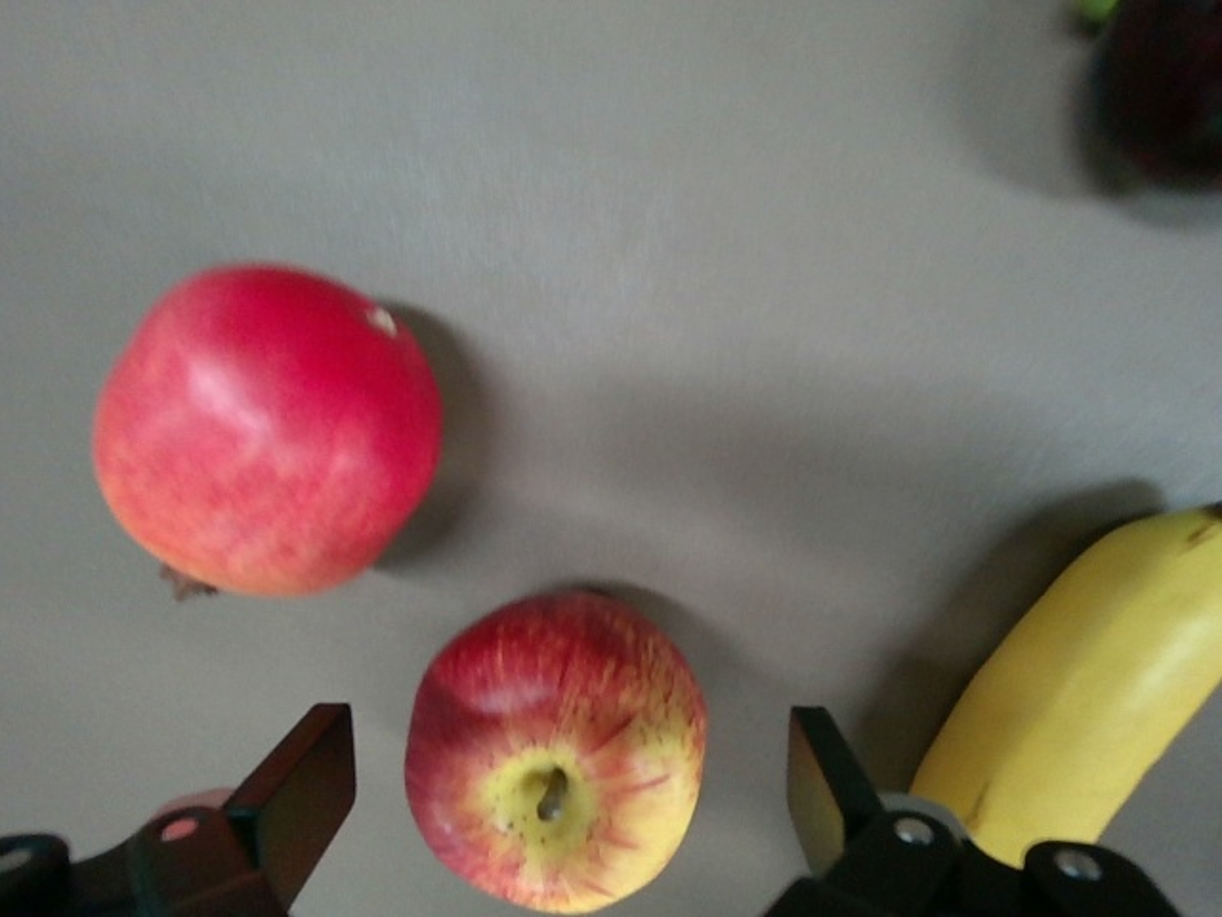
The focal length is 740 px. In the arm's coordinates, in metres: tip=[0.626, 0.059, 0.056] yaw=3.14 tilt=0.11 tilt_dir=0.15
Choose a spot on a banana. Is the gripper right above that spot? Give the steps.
Banana: pixel (1110, 663)
Going straight down, the gripper lands at: (570, 746)
Error right in the image ~ 0.124 m
Error up in the image ~ 0.012 m
Image right, in the arm's axes = (cos(yaw), sin(yaw)) = (cos(3.14), sin(3.14)) = (-1.000, 0.002)
Image up, in the arm's axes = (-sin(yaw), cos(yaw)) = (-0.002, -1.000)
Move = error right * image right + error up * image up = 0.124 * (-1.000, 0.002) + 0.012 * (-0.002, -1.000) = (-0.124, -0.012) m
New position = tip + move = (0.626, 0.059) + (-0.124, -0.012) = (0.502, 0.047) m
Length of the move = sqrt((-0.124)**2 + (-0.012)**2) = 0.125 m
Lined up (within 0.02 m)? 0.125 >= 0.02, so no
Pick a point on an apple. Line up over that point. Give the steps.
Apple: pixel (554, 765)
Going straight down, the gripper lands at: (570, 746)
Error right in the image ~ -0.003 m
Error up in the image ~ -0.003 m
Image right, in the arm's axes = (cos(yaw), sin(yaw)) = (cos(3.14), sin(3.14)) = (-1.000, 0.002)
Image up, in the arm's axes = (-sin(yaw), cos(yaw)) = (-0.002, -1.000)
Move = error right * image right + error up * image up = -0.003 * (-1.000, 0.002) + (-0.003) * (-0.002, -1.000) = (0.003, 0.003) m
New position = tip + move = (0.626, 0.059) + (0.003, 0.003) = (0.629, 0.062) m
Length of the move = sqrt(0.003**2 + 0.003**2) = 0.004 m
Already lined up (within 0.02 m)? 0.004 < 0.02, so yes
